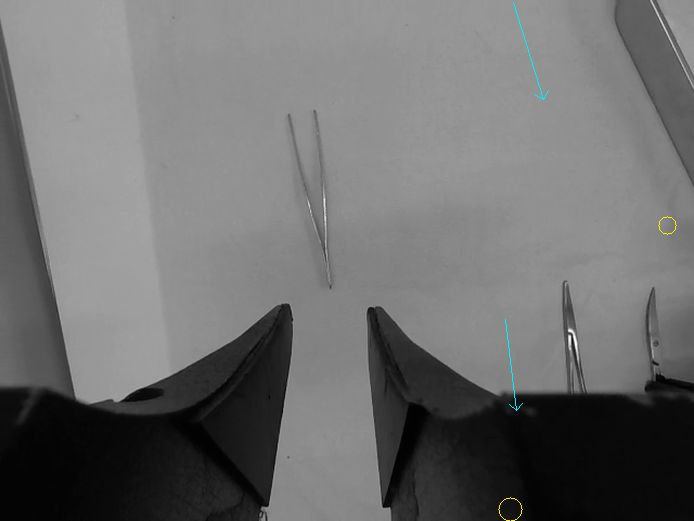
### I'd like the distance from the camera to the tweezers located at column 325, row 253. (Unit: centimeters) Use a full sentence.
Looking through the camera, the tweezers located at column 325, row 253 are about 33.9 centimetres away.

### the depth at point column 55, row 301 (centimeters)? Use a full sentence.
The estimated depth of point column 55, row 301 from the camera is 33.8 centimetres.

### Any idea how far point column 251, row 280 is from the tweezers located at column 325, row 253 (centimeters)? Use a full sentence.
The Euclidean distance from point column 251, row 280 to the tweezers located at column 325, row 253 measures 6.4 centimetres.

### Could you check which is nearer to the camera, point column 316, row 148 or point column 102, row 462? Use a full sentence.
Between point column 316, row 148 and point column 102, row 462, the one closer to the camera is point column 102, row 462.

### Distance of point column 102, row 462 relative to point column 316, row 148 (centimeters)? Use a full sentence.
The direct distance between point column 316, row 148 and point column 102, row 462 works out to 31.4 centimetres.

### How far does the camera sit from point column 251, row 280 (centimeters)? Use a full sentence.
From the viewpoint of this photo, point column 251, row 280 is 34.1 centimetres away.

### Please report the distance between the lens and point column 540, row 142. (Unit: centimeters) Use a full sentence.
Along the camera's viewing axis, point column 540, row 142 is 33.9 centimetres out.

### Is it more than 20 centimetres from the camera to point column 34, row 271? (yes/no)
Yes

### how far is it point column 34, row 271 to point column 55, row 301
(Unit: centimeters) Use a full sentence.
The actual distance between point column 34, row 271 and point column 55, row 301 is close to 2.8 centimetres.

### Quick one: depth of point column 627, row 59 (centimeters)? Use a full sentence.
The distance between the camera and point column 627, row 59 comes out to 33.6 centimetres.

